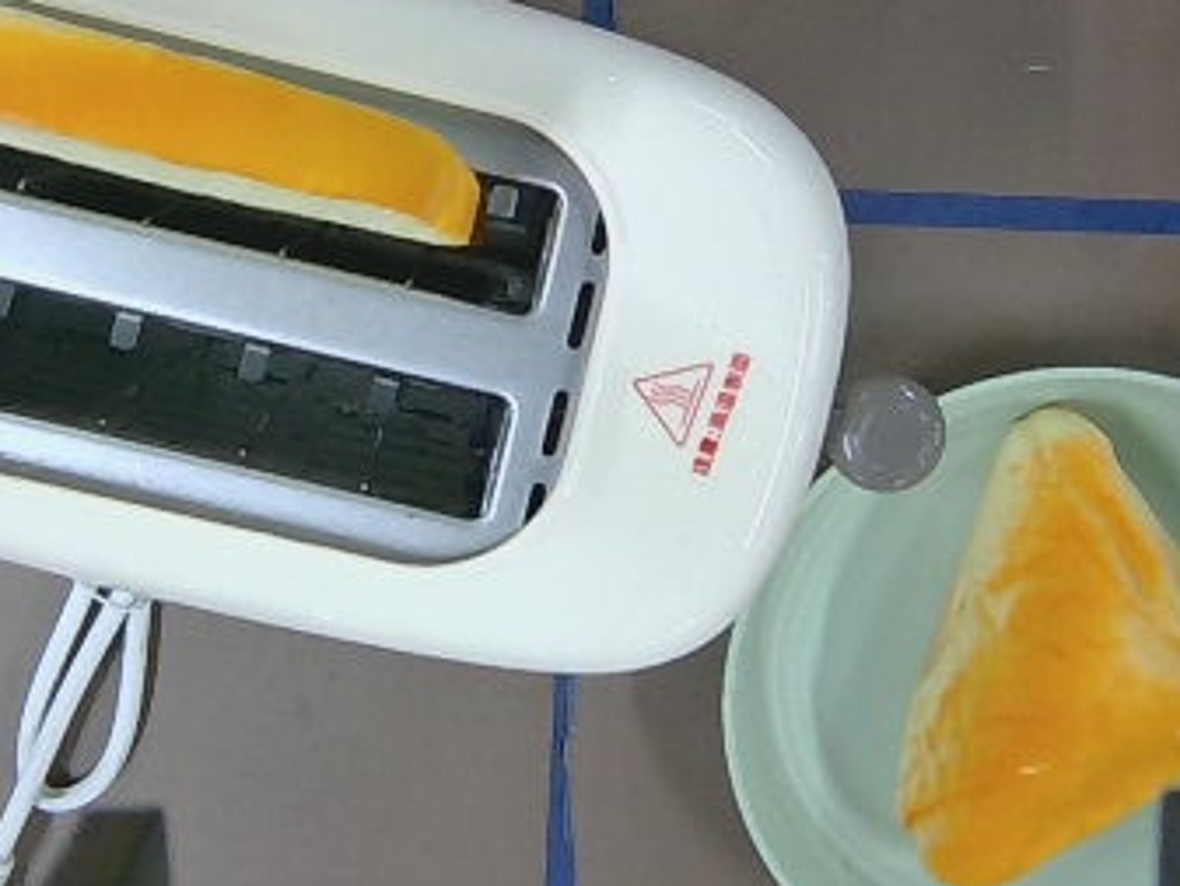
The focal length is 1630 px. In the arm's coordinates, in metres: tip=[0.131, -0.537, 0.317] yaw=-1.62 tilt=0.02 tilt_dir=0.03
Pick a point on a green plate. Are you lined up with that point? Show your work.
Green plate: at (824, 656)
Going straight down, the gripper lands at: (597, 469)
Offset right in the picture ≈ 0.072 m
Offset up in the picture ≈ -0.099 m
Picture right, in the arm's axes = (cos(yaw), sin(yaw)) = (cos(-1.62), sin(-1.62)) = (-0.049, -0.999)
Picture up, in the arm's axes = (-sin(yaw), cos(yaw)) = (0.999, -0.049)
Move = offset right × picture right + offset up × picture up = 0.072 × (-0.049, -0.999) + (-0.099) × (0.999, -0.049) = (-0.102, -0.067) m
Goal = tip + move = (0.131, -0.537) + (-0.102, -0.067) = (0.029, -0.604) m
Distance to move = √((-0.102)² + (-0.067)²) = 0.122 m
Lined up (within 0.02 m)? 0.122 ≥ 0.02, so no
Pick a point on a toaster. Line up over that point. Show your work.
Toaster: at (519, 446)
Going straight down, the gripper lands at: (597, 469)
Offset right in the picture ≈ -0.015 m
Offset up in the picture ≈ 0.004 m
Picture right, in the arm's axes = (cos(yaw), sin(yaw)) = (cos(-1.62), sin(-1.62)) = (-0.049, -0.999)
Picture up, in the arm's axes = (-sin(yaw), cos(yaw)) = (0.999, -0.049)
Move = offset right × picture right + offset up × picture up = -0.015 × (-0.049, -0.999) + 0.004 × (0.999, -0.049) = (0.005, 0.015) m
Goal = tip + move = (0.131, -0.537) + (0.005, 0.015) = (0.136, -0.522) m
Distance to move = √(0.005² + 0.015²) = 0.016 m
Already lined up (within 0.02 m)? 0.016 < 0.02, so yes
